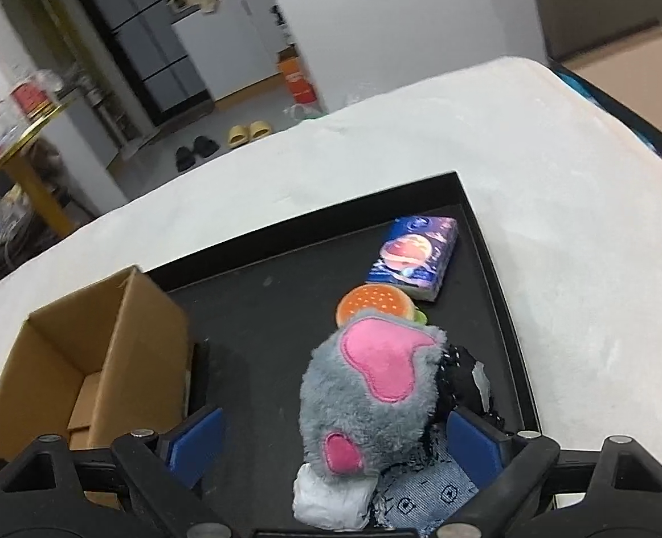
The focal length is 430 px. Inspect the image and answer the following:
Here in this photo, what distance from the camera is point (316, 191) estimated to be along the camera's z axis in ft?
1.472

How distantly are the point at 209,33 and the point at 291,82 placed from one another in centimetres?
74.1

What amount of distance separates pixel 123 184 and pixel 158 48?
108.6 centimetres

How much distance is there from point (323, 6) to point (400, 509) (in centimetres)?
138.1

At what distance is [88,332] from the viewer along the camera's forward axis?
311 mm

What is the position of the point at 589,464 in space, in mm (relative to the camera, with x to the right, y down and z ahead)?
(61, 45, 79)

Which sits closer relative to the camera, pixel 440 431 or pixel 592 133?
pixel 440 431

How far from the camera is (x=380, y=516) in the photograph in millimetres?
175

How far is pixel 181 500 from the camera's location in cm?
6.6

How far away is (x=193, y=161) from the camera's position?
1932 millimetres

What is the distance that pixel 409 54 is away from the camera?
1.283 metres

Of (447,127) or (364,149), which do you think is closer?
(447,127)

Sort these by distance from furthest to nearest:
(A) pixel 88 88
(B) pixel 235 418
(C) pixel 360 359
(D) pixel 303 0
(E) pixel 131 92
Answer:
(E) pixel 131 92 → (A) pixel 88 88 → (D) pixel 303 0 → (B) pixel 235 418 → (C) pixel 360 359

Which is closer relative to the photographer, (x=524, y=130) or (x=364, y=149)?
(x=524, y=130)

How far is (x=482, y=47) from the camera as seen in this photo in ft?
4.115

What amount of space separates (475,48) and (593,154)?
1182 mm

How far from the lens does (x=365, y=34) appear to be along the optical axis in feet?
4.061

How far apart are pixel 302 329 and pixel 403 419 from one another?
0.145 meters

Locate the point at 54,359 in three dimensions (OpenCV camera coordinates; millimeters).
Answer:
(-245, 74, 312)

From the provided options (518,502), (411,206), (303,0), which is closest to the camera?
(518,502)

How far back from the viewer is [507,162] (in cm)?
35.1

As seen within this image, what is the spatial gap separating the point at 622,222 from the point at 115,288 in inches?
14.60

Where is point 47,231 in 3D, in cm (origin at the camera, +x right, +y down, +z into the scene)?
(-102.1, -16.0, 129.1)
